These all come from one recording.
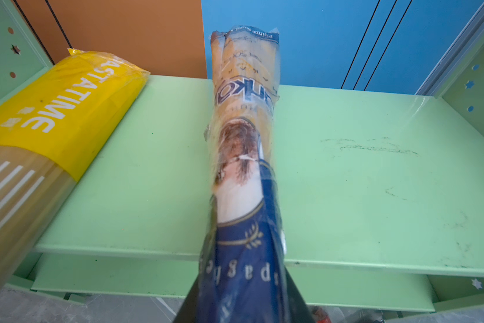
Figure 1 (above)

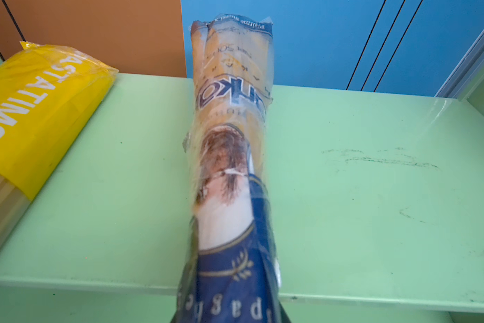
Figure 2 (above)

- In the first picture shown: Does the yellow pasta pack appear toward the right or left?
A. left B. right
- A
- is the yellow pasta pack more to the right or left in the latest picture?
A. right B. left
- B
